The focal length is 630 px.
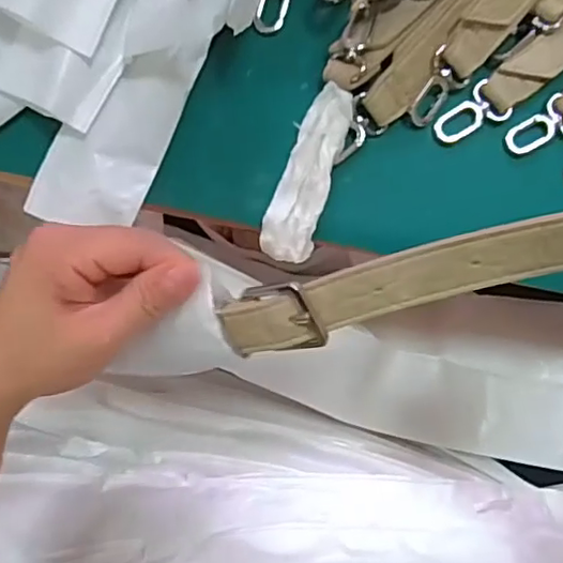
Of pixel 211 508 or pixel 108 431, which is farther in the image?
pixel 108 431

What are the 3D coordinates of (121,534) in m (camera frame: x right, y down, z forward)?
(-0.098, 0.155, 0.371)

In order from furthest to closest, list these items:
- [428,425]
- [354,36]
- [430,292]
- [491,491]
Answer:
[428,425] → [491,491] → [354,36] → [430,292]

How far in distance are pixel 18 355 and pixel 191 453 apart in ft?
0.617

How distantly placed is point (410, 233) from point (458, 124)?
0.067 metres

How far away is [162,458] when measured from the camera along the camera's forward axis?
0.423 m

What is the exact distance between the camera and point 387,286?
0.253 metres

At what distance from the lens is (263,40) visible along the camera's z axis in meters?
0.364

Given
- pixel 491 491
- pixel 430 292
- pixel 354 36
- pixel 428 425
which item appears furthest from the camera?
pixel 428 425

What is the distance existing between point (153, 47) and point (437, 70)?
0.155 metres

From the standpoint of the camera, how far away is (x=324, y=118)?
1.146ft

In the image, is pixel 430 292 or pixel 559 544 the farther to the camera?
pixel 559 544

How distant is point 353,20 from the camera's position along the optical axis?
358 mm

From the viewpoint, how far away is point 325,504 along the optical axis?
361mm

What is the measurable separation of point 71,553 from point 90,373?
0.174 m

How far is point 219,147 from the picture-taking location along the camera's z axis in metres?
0.359

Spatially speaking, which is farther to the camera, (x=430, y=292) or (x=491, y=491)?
(x=491, y=491)

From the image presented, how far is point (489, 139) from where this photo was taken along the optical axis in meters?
0.367

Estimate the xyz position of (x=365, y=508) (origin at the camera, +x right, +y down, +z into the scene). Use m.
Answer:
(0.049, 0.134, 0.359)

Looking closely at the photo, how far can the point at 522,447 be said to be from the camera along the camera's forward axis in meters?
0.445

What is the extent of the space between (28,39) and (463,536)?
1.180 feet

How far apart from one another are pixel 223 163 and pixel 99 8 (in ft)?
0.322

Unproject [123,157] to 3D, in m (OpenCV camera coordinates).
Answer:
(-0.085, -0.065, 0.338)
